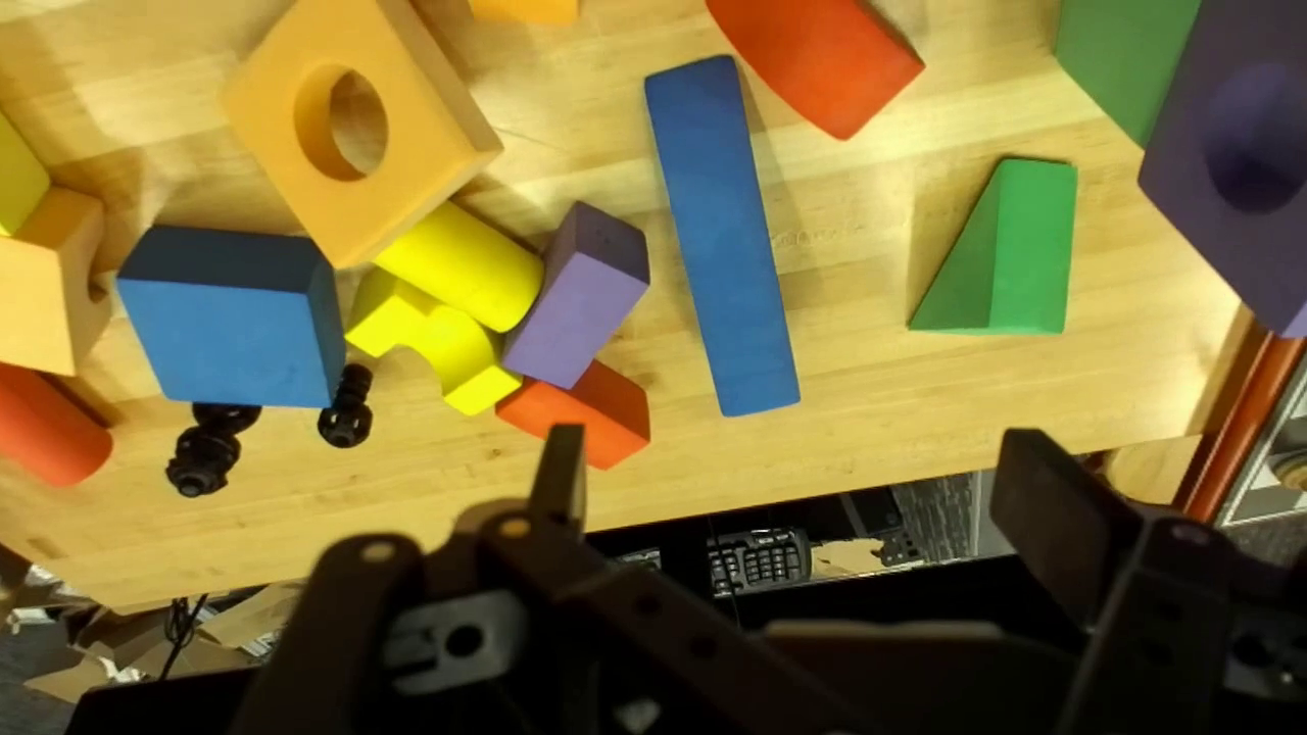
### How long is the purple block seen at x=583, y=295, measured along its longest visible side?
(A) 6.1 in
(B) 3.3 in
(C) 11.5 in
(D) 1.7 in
B

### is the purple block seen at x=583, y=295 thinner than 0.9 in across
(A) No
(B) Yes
A

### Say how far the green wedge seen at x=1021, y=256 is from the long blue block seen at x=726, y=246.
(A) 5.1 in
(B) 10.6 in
A

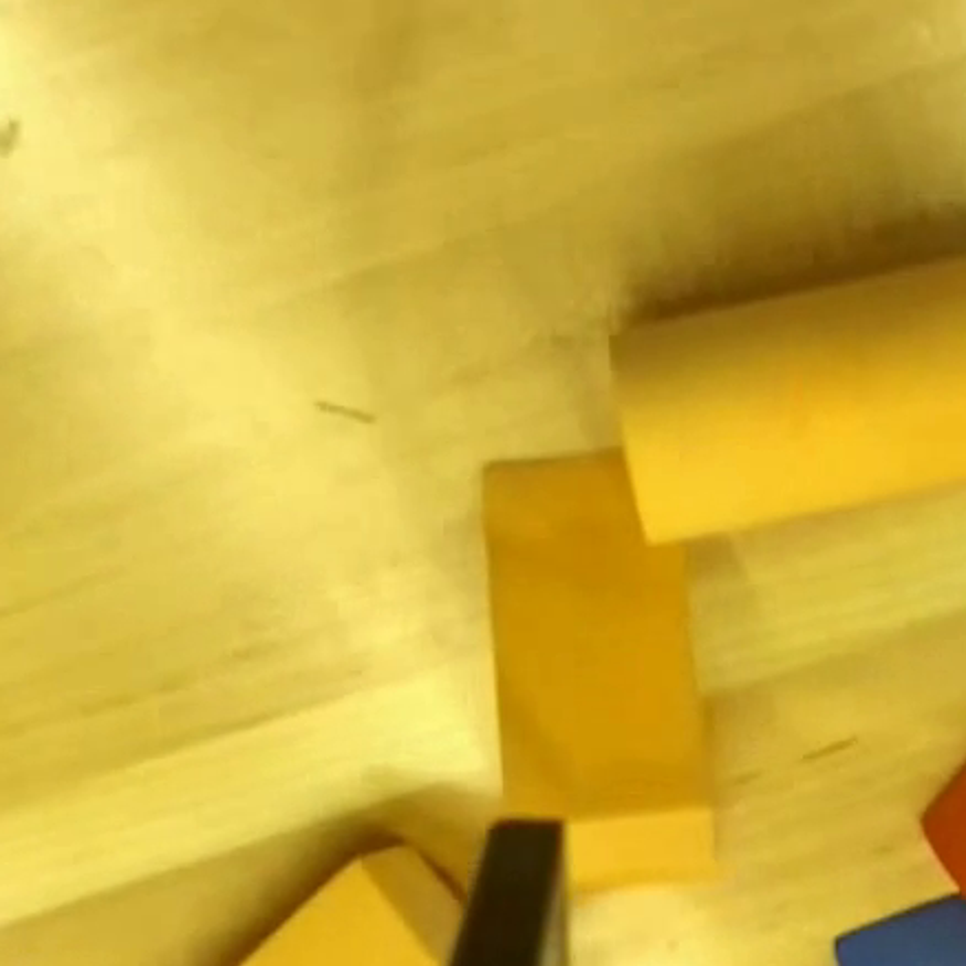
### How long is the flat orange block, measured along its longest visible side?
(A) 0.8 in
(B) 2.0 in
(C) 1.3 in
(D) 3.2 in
D

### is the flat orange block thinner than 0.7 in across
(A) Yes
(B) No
B

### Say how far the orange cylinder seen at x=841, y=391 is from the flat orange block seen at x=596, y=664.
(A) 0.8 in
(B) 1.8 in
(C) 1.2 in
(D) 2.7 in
D

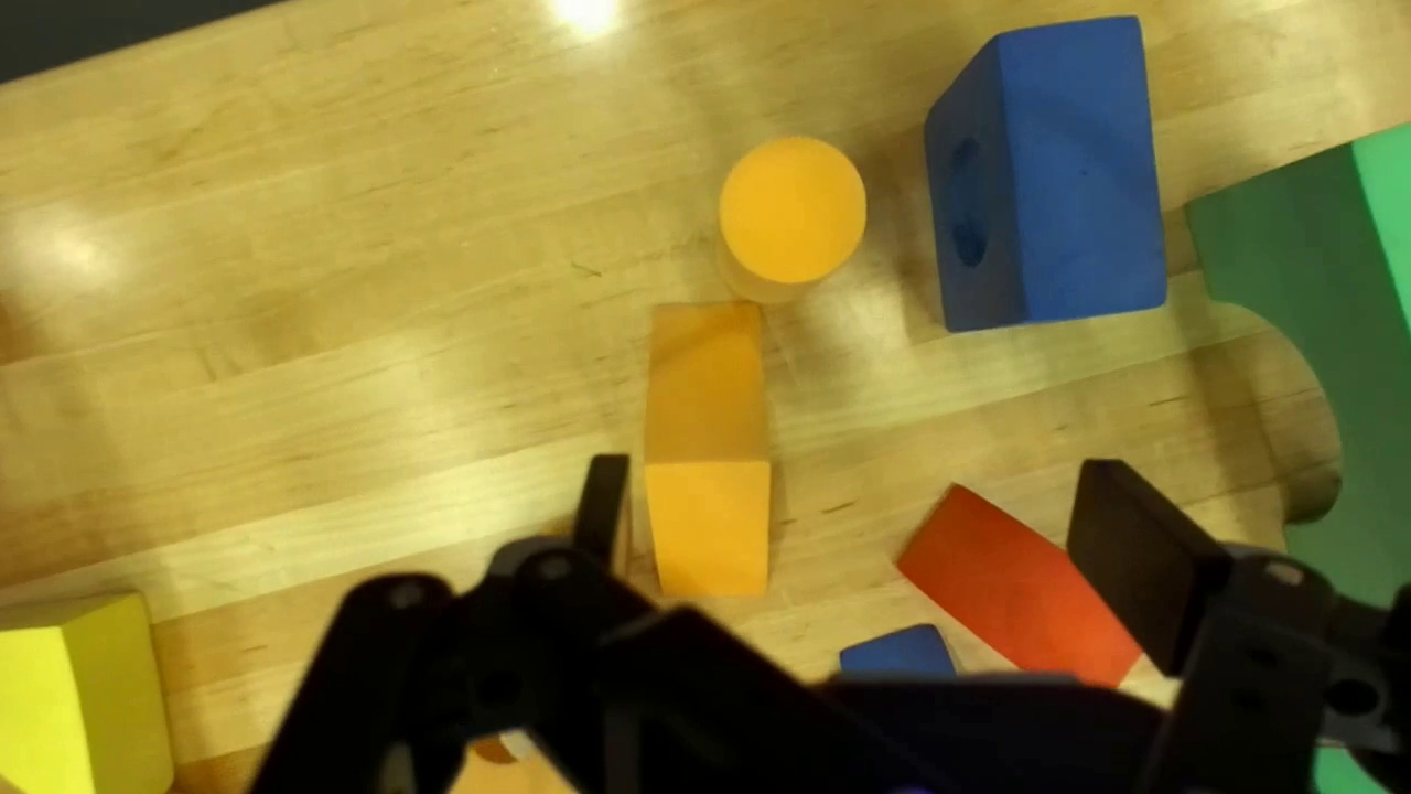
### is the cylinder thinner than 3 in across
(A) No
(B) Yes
B

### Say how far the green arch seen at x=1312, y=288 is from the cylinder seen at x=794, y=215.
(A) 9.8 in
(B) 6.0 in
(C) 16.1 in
B

